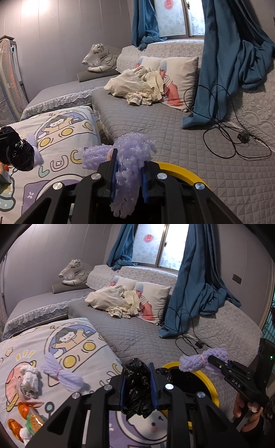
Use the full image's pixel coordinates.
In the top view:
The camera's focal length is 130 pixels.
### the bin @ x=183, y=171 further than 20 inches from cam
Nope

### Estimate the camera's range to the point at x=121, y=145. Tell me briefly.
The depth of the point at x=121, y=145 is 4.2 inches.

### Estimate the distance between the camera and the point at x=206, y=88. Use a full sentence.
The point at x=206, y=88 has a depth from the camera of 27.1 inches.

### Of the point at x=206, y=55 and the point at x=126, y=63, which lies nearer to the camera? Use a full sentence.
Between the point at x=206, y=55 and the point at x=126, y=63, the one that comes first in depth is the point at x=206, y=55.

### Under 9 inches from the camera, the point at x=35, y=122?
Nope

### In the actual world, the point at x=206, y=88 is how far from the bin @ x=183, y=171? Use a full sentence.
Measured in 3D, the distance from the point at x=206, y=88 to the bin @ x=183, y=171 is 23.6 inches.

